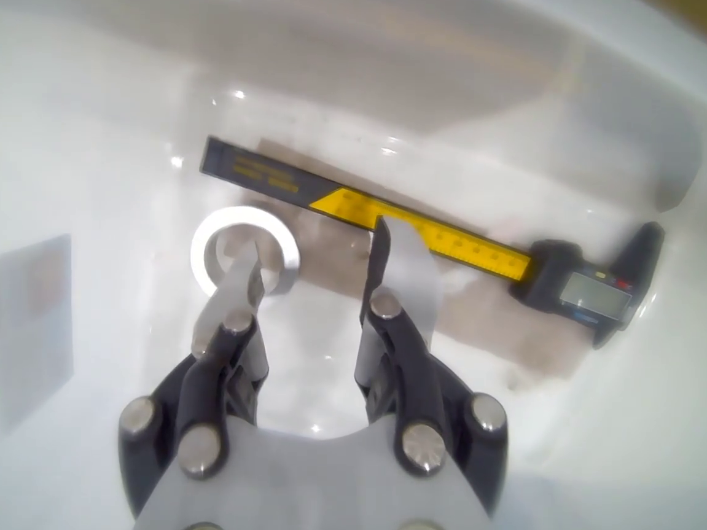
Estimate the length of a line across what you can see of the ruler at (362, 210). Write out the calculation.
Physical span: about 16.0 cm
Edges: (204, 153), (525, 269)
Span in pixels = sqrt((525 - 204)^2 + (269 - 153)^2) = 341 px
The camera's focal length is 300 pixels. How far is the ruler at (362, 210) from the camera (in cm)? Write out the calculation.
Depth = focal length * physical span / span in pixels = 300 * 16.0 / 341 = 14.1 cm
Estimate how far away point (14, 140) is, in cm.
13.3
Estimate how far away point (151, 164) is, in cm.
13.7
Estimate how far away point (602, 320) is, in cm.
14.2
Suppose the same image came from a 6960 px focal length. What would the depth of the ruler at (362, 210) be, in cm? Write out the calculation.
Depth = focal length * physical span / span in pixels = 6960 * 16.0 / 341 = 326.6 cm
